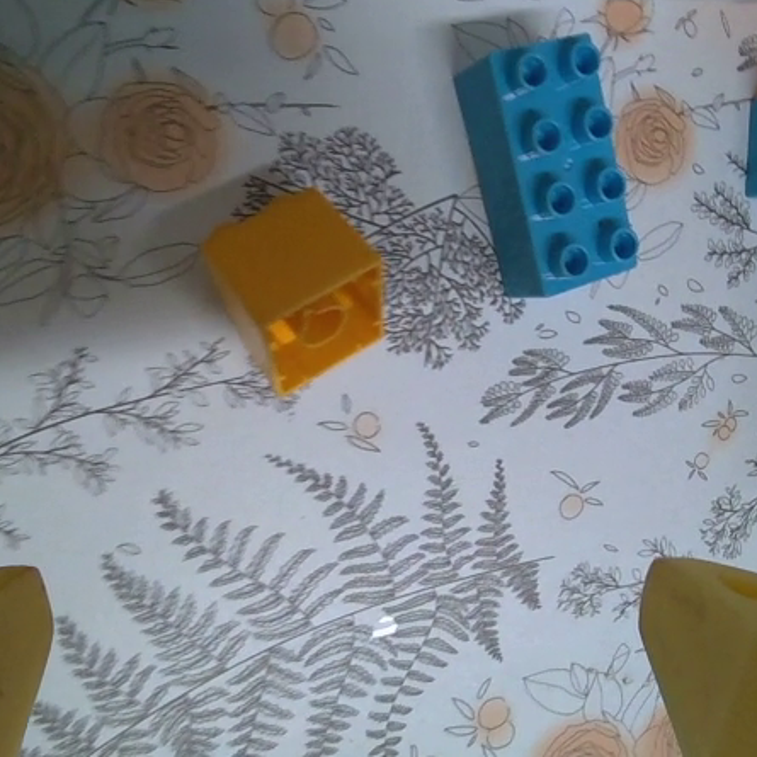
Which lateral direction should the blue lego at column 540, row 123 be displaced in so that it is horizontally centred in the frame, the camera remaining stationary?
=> left
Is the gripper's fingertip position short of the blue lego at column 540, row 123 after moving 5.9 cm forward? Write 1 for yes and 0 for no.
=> 1
